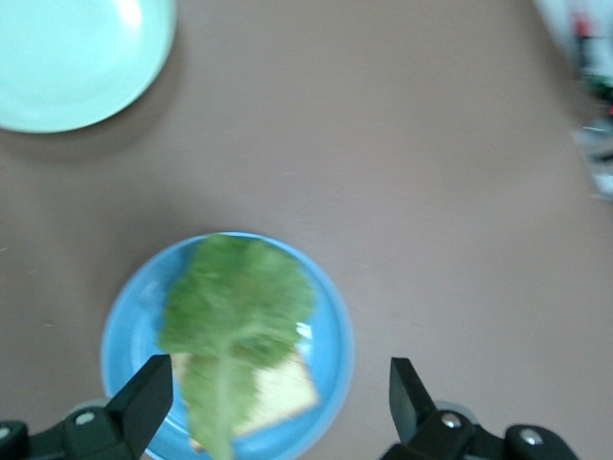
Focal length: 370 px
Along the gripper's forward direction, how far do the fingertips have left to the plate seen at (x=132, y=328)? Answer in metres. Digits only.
0.132
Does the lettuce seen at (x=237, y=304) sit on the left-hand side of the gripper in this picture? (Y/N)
Y
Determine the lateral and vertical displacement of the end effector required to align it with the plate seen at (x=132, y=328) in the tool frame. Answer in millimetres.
left 130 / down 34
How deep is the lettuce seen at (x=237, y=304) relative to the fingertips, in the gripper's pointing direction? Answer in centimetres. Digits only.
13.2
